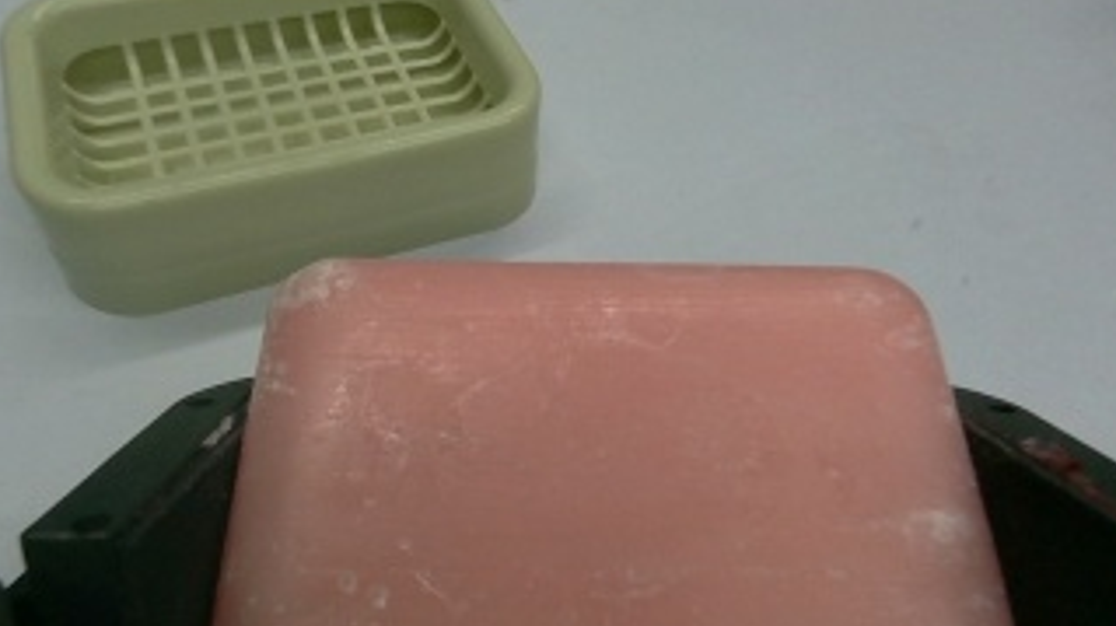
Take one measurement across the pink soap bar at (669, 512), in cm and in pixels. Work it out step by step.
Physical size ≈ 7.3 cm
Edges: (234, 506), (983, 518)
Size in the image = √((983 - 234)² + (518 - 506)²) = 749 px
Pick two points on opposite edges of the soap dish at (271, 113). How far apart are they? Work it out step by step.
Physical size ≈ 11.9 cm
Edges: (12, 166), (538, 86)
Size in the image = √((538 - 12)² + (166 - 86)²) = 532 px
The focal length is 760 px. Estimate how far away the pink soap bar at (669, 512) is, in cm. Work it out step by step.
Distance = focal length × physical size / size in the image = 760 × 7.3 / 749 = 7.4 cm
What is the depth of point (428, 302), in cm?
8.2
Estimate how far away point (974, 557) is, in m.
0.07
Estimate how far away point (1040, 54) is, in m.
0.27
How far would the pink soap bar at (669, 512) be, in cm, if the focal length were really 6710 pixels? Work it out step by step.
Distance = focal length × physical size / size in the image = 6710 × 7.3 / 749 = 65.4 cm
